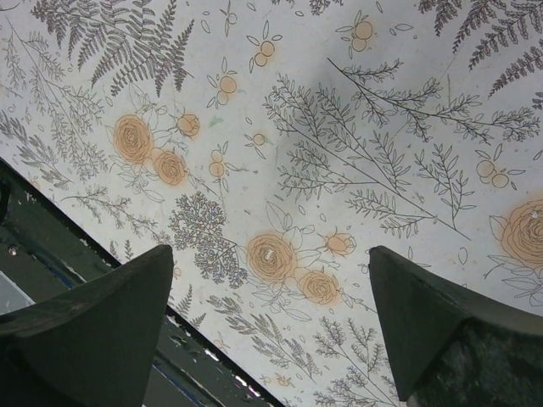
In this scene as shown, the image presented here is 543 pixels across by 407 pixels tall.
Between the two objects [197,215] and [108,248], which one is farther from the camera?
[108,248]

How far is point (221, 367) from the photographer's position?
327mm

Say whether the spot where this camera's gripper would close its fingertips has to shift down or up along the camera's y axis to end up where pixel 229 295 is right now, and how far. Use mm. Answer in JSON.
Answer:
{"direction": "down", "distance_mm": 57}

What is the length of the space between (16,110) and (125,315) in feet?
1.095

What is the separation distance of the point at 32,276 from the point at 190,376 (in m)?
0.206

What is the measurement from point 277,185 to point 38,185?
0.253 meters

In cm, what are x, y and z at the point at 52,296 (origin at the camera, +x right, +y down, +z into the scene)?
(-23.4, 9.9, 38.9)

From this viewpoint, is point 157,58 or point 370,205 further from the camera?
point 157,58

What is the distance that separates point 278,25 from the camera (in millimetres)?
231

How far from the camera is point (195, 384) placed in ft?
1.136

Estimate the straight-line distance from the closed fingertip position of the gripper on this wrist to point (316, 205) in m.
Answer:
0.109

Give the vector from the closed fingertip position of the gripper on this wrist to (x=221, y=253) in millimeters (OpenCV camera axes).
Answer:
(-39, 20, 145)

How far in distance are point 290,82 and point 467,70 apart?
0.333 ft

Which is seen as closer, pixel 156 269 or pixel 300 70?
pixel 156 269

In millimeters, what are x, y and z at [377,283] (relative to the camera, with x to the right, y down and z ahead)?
(40, 30, 137)

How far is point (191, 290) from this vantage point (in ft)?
1.038

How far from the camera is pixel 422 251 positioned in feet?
0.765

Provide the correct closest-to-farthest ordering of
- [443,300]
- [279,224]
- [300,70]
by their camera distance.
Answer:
1. [443,300]
2. [300,70]
3. [279,224]

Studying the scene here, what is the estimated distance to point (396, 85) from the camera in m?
0.214

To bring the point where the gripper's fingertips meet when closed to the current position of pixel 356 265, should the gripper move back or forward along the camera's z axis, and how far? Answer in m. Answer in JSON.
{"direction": "forward", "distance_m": 0.104}

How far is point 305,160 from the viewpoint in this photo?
24.7 cm

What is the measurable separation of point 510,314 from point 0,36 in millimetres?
420

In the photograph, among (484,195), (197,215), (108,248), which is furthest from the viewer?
(108,248)

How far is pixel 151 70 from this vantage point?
275mm

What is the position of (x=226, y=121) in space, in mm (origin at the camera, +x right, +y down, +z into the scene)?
(-32, -58, 262)

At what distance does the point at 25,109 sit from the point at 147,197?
0.495 feet

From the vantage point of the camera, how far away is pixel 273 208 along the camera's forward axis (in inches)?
10.46
